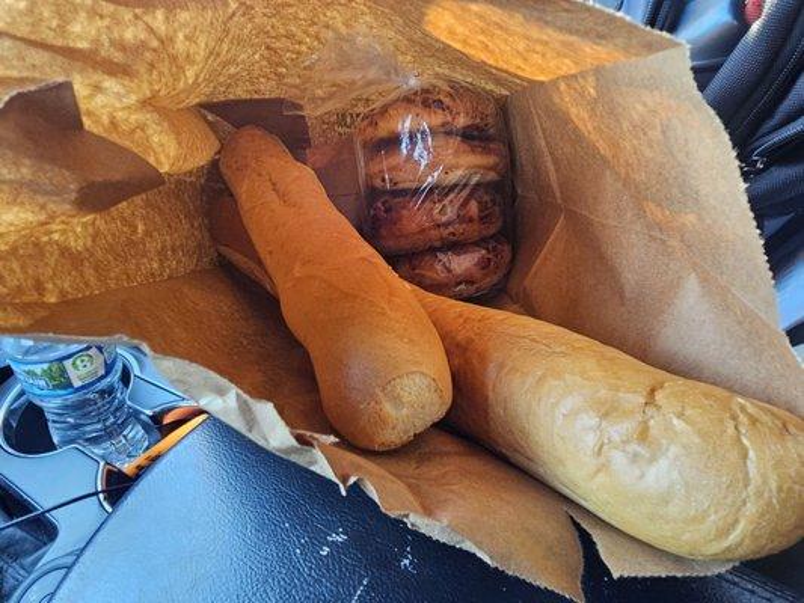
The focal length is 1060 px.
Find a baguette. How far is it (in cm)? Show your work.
Location: (338, 299)
Edges: (239, 130), (417, 431)
Span in pixels = √((417 - 239)² + (431 - 130)²) = 350 px
Physical span ≈ 18.5 cm
Depth = focal length · physical span / span in pixels = 1060 · 18.5 / 350 = 56.0 cm
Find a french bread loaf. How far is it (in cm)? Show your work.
Location: (616, 430)
Edges: (213, 222), (801, 520)
Span in pixels = √((801 - 213)² + (520 - 222)²) = 659 px
Physical span ≈ 31.1 cm
Depth = focal length · physical span / span in pixels = 1060 · 31.1 / 659 = 50.0 cm
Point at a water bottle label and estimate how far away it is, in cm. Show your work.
Location: (65, 371)
Edges: (20, 380), (113, 361)
Span in pixels = √((113 - 20)² + (380 - 361)²) = 95 px
Physical span ≈ 7.0 cm
Depth = focal length · physical span / span in pixels = 1060 · 7.0 / 95 = 78.1 cm
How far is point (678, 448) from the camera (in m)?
0.485
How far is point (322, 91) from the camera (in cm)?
69.6
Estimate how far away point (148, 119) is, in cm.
54.5
